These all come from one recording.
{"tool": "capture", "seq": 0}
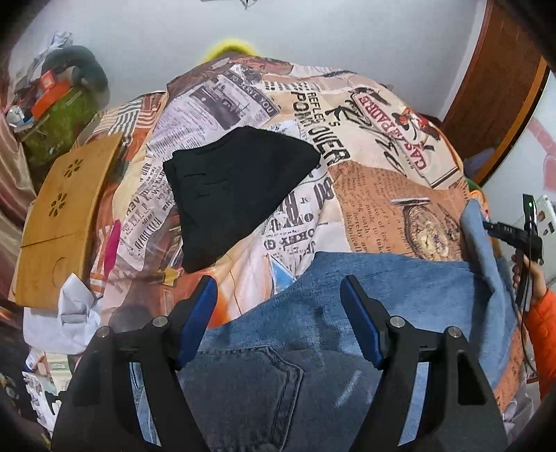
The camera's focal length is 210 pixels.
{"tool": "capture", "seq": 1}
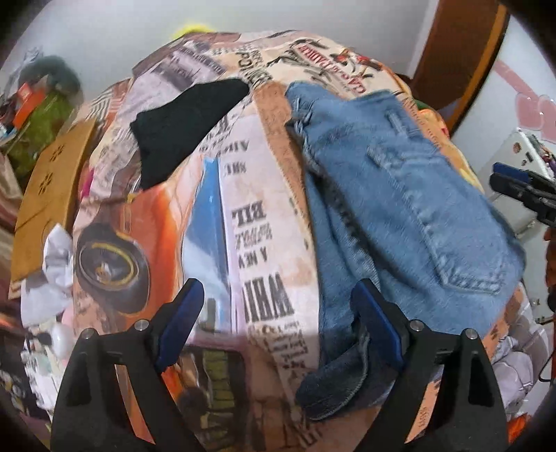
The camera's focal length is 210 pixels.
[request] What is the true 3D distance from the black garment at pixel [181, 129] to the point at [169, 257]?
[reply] 24.7 centimeters
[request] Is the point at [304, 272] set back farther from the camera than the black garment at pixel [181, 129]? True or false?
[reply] false
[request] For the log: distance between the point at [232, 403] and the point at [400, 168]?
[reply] 19.5 centimeters
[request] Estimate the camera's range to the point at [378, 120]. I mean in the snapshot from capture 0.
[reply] 45.6 centimeters
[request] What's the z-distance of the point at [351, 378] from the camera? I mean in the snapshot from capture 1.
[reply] 9.0 centimeters
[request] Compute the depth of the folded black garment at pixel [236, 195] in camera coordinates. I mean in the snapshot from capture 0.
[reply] 32.7 centimeters
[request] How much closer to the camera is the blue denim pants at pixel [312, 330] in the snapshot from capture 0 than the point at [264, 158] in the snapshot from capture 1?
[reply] 6.0 centimeters
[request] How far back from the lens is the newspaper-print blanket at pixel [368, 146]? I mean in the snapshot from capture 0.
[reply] 33.6 centimeters
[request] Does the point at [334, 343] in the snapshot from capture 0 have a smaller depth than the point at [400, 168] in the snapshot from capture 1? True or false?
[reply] false
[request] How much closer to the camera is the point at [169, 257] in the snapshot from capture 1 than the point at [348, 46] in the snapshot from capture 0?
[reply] 82.1 centimeters
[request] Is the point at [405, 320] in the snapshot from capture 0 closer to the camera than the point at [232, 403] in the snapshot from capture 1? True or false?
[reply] true
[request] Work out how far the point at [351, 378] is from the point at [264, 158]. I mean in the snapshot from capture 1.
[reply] 21.4 centimeters
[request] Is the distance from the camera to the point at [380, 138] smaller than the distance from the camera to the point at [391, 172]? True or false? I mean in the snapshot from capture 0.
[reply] false
